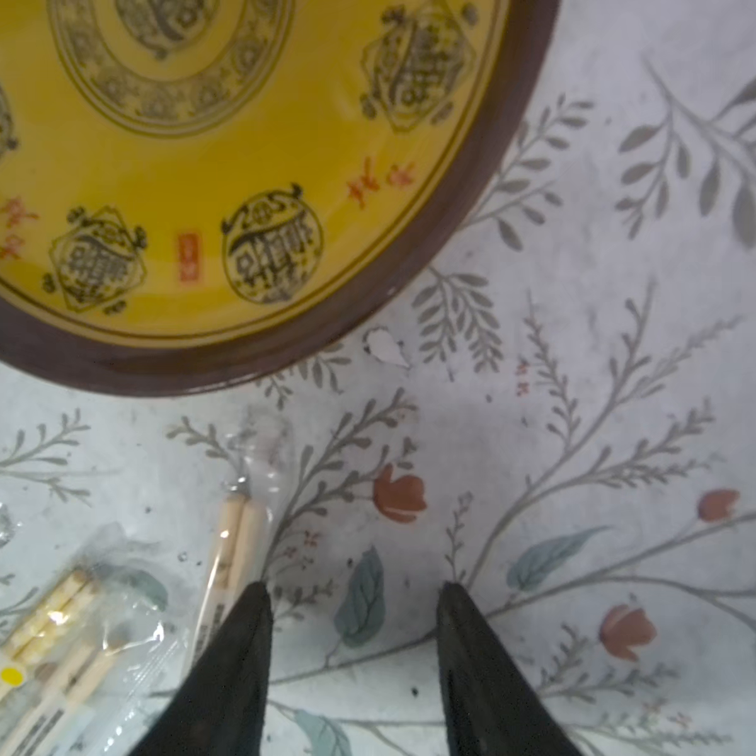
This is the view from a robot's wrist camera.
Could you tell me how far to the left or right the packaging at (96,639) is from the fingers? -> left 6.9 centimeters
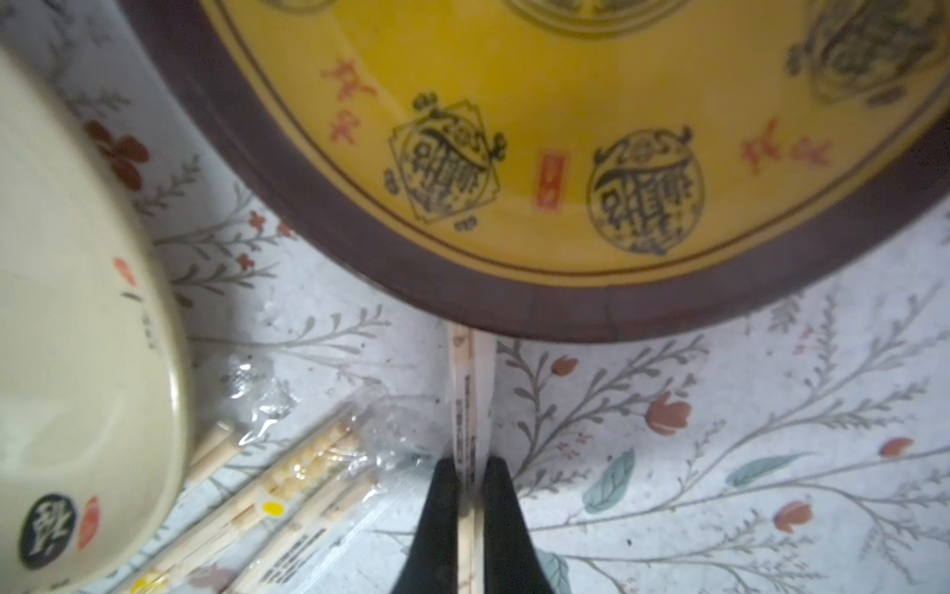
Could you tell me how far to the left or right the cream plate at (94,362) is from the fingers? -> left 9.4 centimeters
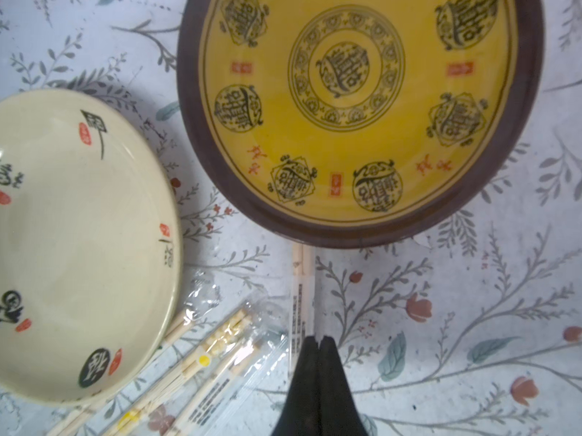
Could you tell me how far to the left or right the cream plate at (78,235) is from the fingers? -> left 14.0 centimeters
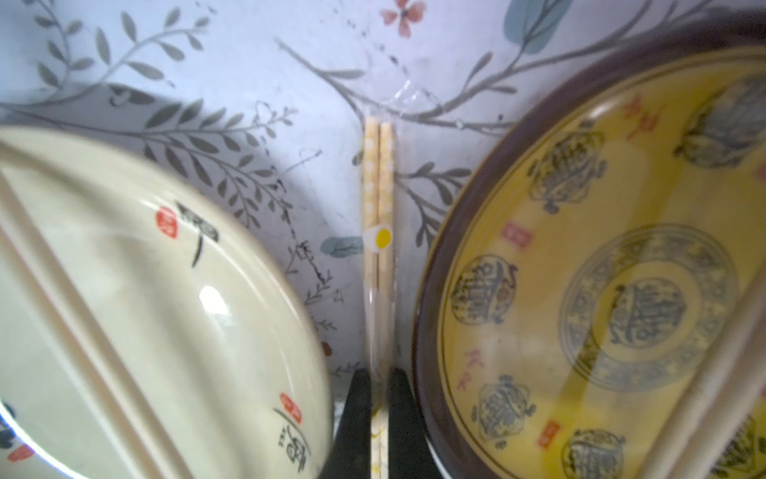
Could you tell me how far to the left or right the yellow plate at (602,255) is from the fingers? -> right 6.8 centimeters
